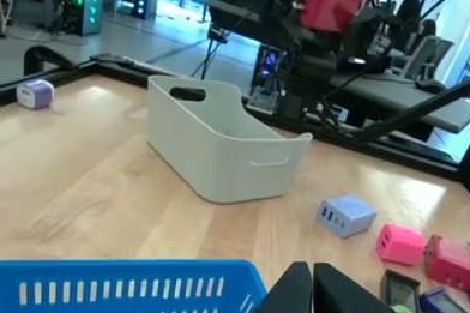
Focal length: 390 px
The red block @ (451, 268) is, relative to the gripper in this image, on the right.
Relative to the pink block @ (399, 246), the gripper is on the left.
